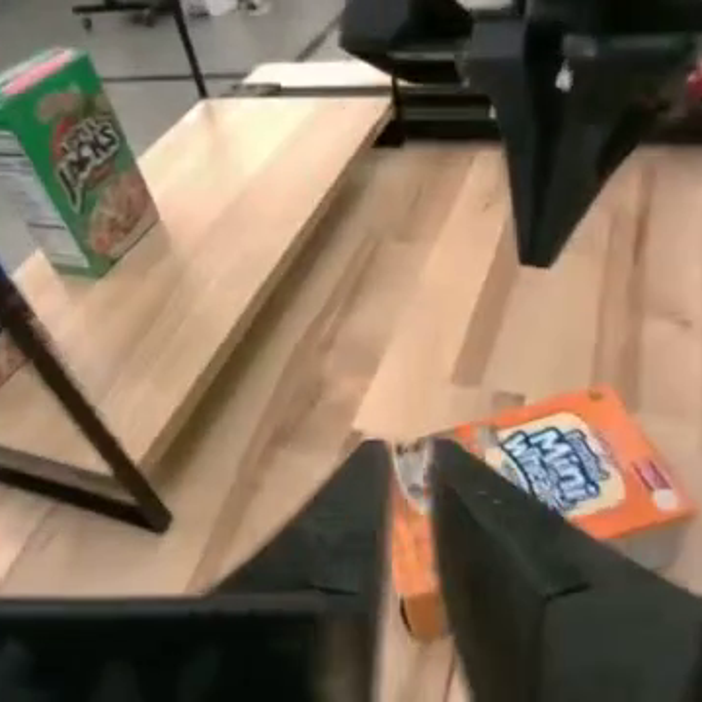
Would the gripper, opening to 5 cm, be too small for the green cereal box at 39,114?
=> Yes.
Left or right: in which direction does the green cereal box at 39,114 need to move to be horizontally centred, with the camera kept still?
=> Right.
